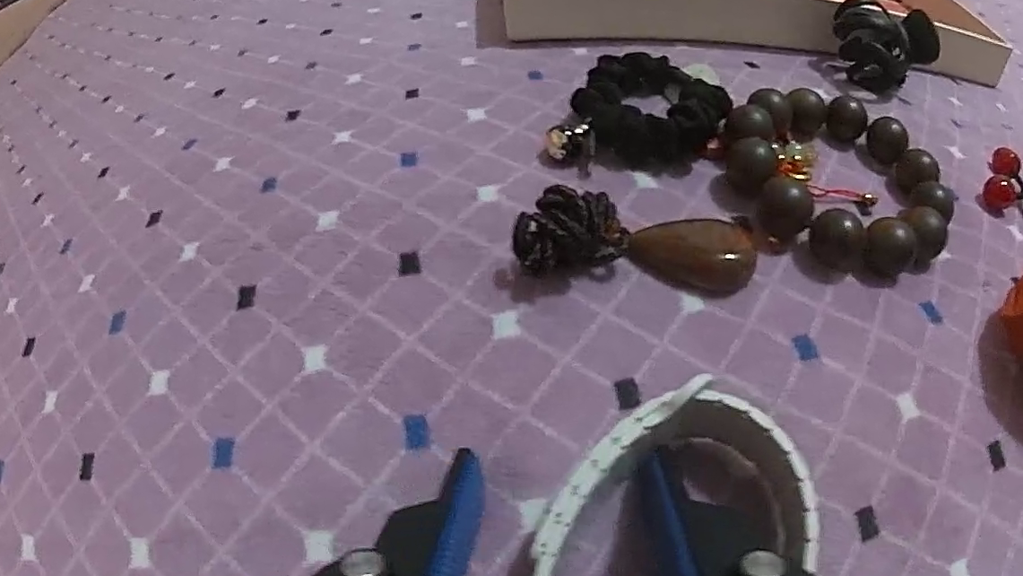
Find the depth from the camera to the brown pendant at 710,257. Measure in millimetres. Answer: About 155 mm.
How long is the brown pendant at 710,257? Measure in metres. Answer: I'd put the brown pendant at 710,257 at 0.039 m.
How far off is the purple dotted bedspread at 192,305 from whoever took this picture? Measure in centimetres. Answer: 14.7 cm, roughly.
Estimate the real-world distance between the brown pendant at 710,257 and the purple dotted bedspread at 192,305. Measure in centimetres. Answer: 16.1 cm or so.
